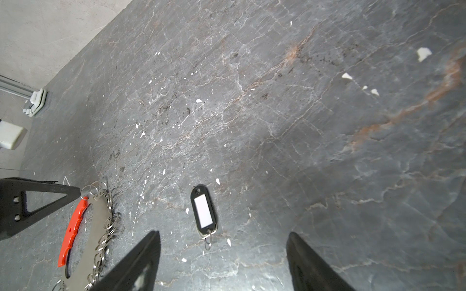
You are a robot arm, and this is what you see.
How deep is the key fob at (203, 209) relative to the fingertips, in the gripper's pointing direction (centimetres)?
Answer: 6.7 cm
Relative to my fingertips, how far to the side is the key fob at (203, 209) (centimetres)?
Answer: 2.5 cm to the left
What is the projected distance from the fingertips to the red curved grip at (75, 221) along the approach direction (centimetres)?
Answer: 13.6 cm
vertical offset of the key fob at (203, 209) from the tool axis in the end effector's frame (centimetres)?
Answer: 4.9 cm down
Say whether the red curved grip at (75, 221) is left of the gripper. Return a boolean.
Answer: true
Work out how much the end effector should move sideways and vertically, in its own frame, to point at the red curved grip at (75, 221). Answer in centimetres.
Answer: 26.4 cm to the left and 15.2 cm down
